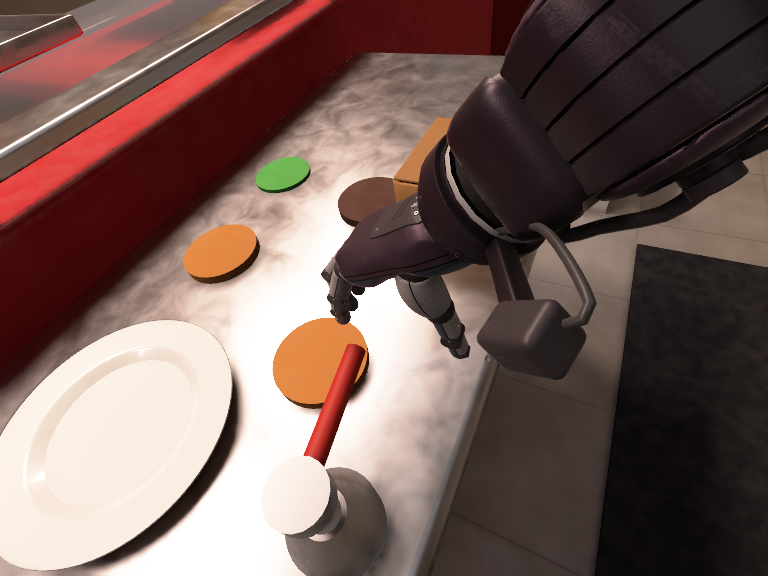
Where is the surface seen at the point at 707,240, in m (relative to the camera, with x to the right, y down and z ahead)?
(1.276, -0.187, 1.531)

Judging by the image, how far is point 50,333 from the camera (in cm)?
53.4

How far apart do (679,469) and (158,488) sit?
124.9 cm

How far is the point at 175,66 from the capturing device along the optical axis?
0.627 meters

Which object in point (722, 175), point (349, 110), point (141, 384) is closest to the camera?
point (722, 175)

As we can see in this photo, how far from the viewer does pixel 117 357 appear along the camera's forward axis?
0.473 metres

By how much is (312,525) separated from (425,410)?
0.183 m

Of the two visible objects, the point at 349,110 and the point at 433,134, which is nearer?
the point at 433,134

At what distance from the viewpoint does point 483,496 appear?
108.1 cm

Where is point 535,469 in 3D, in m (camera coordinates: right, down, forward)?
(0.431, 0.517, 1.105)

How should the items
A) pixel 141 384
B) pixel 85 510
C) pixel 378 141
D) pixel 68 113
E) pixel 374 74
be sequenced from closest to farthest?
pixel 85 510 < pixel 141 384 < pixel 68 113 < pixel 378 141 < pixel 374 74

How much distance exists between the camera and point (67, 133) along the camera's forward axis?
0.521 metres

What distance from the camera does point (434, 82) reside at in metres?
0.855

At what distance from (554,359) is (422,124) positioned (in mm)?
723

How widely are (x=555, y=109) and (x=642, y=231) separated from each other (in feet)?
5.969

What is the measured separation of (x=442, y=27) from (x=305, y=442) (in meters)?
1.806

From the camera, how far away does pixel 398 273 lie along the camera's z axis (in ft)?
0.681

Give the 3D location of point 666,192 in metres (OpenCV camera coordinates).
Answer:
(1.261, -0.426, 1.732)

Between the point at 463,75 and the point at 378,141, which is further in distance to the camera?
the point at 463,75

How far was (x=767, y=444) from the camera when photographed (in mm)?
1049

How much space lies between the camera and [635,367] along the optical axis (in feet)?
4.051

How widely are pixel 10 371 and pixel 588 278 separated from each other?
5.322 feet

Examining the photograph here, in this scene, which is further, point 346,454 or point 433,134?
point 433,134
